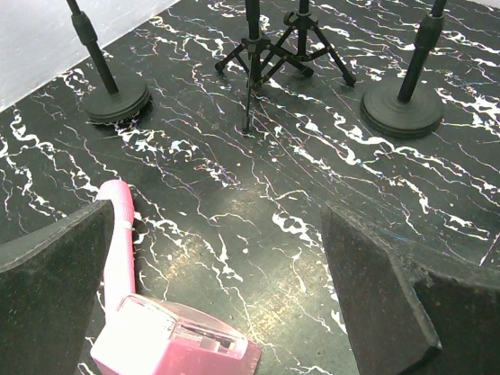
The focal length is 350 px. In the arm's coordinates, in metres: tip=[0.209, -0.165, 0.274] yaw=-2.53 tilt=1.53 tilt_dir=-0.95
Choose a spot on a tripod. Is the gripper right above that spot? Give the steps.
Tripod: pixel (256, 42)
Where the gripper would land: (249, 341)
Offset right in the image: about 0.031 m
Offset up in the image: about 0.354 m
Image right, in the arm's axes = (cos(yaw), sin(yaw)) = (cos(-2.53), sin(-2.53)) = (-0.819, -0.574)
Image up, in the arm's axes = (-sin(yaw), cos(yaw)) = (0.574, -0.819)
Move = offset right * image right + offset up * image up = 0.031 * (-0.819, -0.574) + 0.354 * (0.574, -0.819) = (0.178, -0.308) m
New position = tip + move = (0.209, -0.165) + (0.178, -0.308) = (0.387, -0.473) m
Distance to move = sqrt(0.178^2 + (-0.308)^2) = 0.356 m
Lined up (within 0.02 m)? 0.356 >= 0.02, so no
